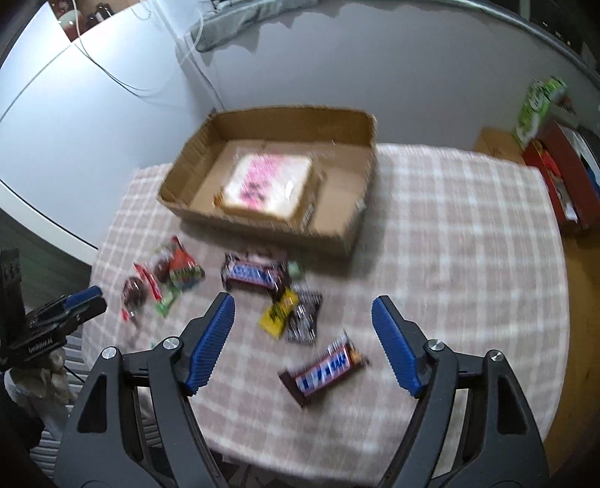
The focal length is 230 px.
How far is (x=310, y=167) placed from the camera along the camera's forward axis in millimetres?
244

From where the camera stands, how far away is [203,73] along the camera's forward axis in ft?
1.901

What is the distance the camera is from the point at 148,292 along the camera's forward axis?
0.275 meters

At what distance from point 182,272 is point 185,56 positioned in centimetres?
70.6

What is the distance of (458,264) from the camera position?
0.658 feet

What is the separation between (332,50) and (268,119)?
0.413m

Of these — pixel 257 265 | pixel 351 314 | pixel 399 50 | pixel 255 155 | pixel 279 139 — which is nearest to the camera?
pixel 351 314

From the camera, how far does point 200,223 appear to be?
0.288m

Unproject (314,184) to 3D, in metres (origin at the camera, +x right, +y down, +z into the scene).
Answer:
(0.014, -0.059, 0.255)

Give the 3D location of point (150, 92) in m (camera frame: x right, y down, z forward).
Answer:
(-0.409, -0.392, 0.437)

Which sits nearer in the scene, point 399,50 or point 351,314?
point 351,314

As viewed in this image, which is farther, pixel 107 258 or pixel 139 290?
pixel 107 258

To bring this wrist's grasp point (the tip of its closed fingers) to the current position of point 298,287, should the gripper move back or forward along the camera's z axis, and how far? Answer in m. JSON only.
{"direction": "forward", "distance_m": 0.105}

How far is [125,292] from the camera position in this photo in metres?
0.249

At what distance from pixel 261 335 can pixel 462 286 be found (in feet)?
0.698

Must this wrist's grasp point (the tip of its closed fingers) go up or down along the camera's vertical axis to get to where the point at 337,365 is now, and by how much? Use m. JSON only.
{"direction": "down", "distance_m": 0.072}

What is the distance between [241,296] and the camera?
24.4 cm

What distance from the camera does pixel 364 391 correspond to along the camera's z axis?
0.172 metres

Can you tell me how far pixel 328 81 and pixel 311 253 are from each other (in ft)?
1.944

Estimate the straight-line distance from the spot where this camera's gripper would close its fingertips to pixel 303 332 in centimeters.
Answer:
9.6

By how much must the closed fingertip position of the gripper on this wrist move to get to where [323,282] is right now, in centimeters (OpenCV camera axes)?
(2.2, 0.9, 10.1)

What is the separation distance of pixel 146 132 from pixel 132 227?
0.297 metres

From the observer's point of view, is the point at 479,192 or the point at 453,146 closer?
the point at 479,192

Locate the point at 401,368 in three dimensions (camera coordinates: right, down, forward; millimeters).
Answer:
(38, 49, 71)

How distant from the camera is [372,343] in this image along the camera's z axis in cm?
19.2

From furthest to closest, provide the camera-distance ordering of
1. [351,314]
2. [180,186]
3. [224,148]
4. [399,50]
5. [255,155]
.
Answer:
1. [399,50]
2. [224,148]
3. [180,186]
4. [255,155]
5. [351,314]

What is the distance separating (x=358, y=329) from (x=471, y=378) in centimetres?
15.3
